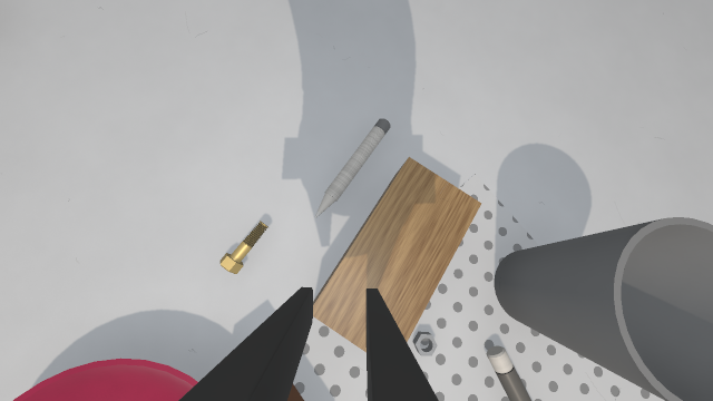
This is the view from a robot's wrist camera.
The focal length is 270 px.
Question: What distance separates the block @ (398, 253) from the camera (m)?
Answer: 0.154

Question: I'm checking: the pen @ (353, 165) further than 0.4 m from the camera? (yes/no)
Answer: No

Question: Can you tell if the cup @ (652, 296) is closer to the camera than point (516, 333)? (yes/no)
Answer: Yes

